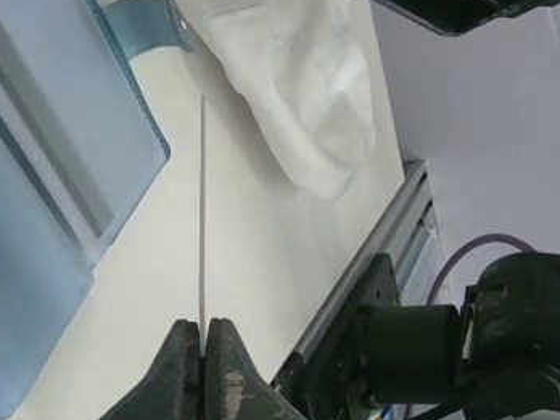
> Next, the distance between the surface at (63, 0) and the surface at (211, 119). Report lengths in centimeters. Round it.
11cm
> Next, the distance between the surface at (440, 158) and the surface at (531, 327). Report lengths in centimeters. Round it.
35cm
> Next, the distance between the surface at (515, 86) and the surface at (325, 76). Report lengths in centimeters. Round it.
37cm
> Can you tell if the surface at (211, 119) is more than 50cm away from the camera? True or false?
false
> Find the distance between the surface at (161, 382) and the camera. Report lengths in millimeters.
104mm
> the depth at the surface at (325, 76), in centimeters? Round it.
35cm
